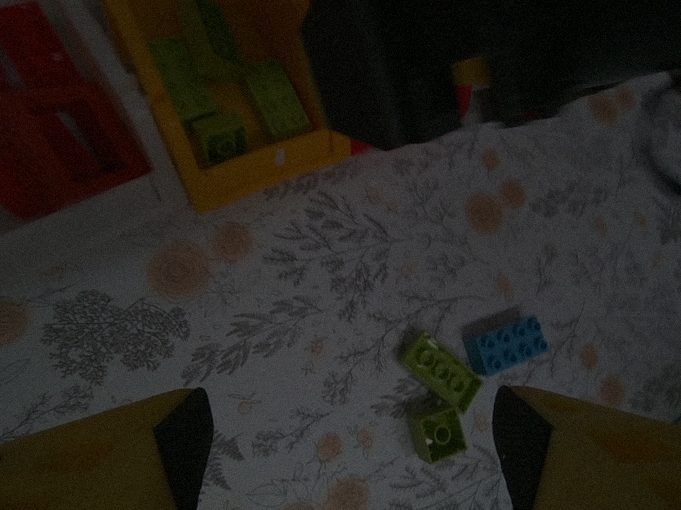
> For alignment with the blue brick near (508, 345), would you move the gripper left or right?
Right
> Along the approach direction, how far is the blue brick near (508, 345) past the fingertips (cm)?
19.6 cm
